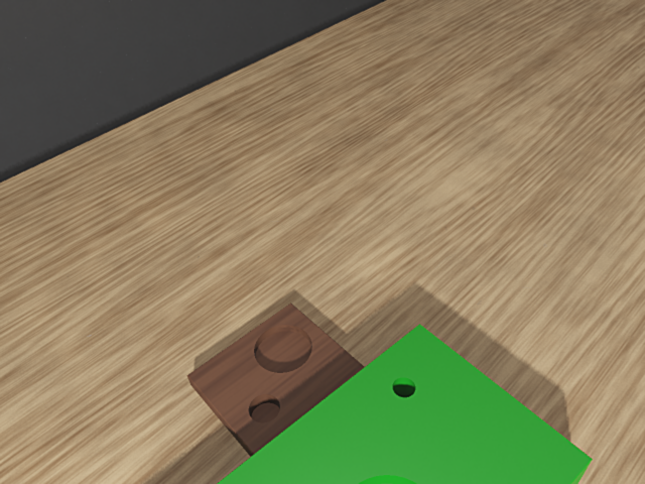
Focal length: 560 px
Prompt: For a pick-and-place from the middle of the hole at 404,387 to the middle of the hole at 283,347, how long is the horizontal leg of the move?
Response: 7.6 centimetres

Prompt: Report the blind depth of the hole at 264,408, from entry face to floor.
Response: 0.9 centimetres

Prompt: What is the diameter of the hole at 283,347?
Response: 3.4 centimetres

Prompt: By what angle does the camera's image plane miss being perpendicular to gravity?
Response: 47 deg

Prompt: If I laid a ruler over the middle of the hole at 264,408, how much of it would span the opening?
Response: 1.7 centimetres

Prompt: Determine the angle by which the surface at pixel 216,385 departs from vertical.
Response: 90 deg

